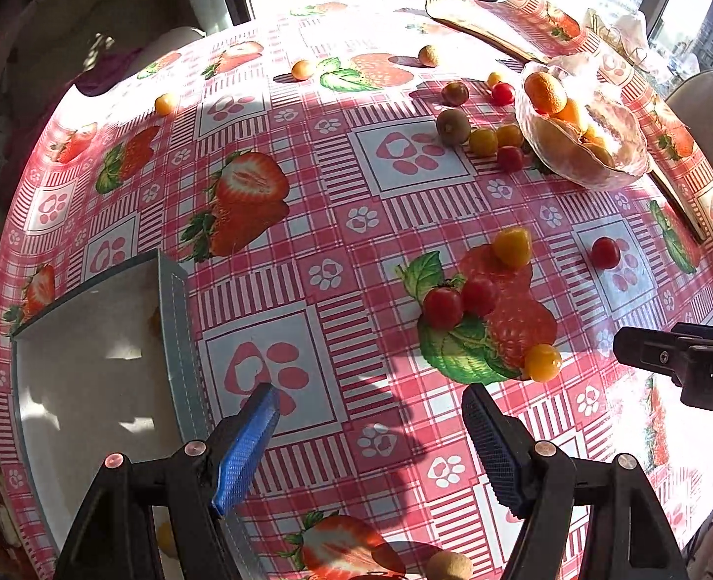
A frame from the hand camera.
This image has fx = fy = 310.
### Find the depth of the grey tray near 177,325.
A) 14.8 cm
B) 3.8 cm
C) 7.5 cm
A)

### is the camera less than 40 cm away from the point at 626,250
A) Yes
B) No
A)

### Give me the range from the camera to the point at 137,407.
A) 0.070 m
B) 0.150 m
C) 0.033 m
B)

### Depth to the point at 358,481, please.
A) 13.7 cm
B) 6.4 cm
A)

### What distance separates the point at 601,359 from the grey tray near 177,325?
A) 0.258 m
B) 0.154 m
A)

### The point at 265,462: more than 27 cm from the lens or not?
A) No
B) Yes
A)

